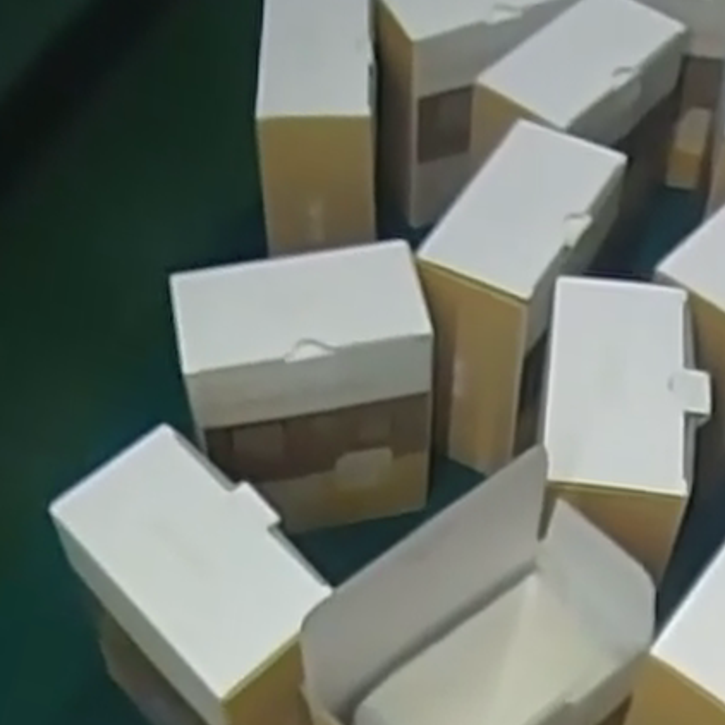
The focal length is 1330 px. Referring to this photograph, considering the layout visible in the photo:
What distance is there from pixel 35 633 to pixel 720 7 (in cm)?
54.2

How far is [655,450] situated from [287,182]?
0.860ft

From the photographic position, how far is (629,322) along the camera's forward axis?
2.141 ft

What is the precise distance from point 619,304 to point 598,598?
16.5 cm

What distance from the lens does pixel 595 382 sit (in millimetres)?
660

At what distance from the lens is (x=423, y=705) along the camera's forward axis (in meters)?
0.540

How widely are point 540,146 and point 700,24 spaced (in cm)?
16.5

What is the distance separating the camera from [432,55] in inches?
30.41

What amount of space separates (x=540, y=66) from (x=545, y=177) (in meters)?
0.079

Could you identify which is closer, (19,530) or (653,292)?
(653,292)

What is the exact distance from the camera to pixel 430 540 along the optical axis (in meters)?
0.501

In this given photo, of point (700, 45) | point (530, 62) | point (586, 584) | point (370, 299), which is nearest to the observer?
point (586, 584)

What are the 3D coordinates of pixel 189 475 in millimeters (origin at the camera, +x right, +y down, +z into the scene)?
(-75, 49, 585)

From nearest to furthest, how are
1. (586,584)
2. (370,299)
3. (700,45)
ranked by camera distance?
(586,584), (370,299), (700,45)

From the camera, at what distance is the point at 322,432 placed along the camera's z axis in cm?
67.5

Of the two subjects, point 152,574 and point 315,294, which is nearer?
point 152,574

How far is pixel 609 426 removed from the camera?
0.665 metres

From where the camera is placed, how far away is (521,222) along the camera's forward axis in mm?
676

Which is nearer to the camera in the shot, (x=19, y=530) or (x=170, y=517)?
(x=170, y=517)

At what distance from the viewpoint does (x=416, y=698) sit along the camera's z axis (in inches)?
21.36

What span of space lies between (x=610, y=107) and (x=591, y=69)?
24mm

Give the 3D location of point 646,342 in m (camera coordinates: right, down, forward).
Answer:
(0.140, -0.010, 0.651)

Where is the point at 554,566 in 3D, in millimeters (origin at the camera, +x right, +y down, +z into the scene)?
(80, 84, 558)
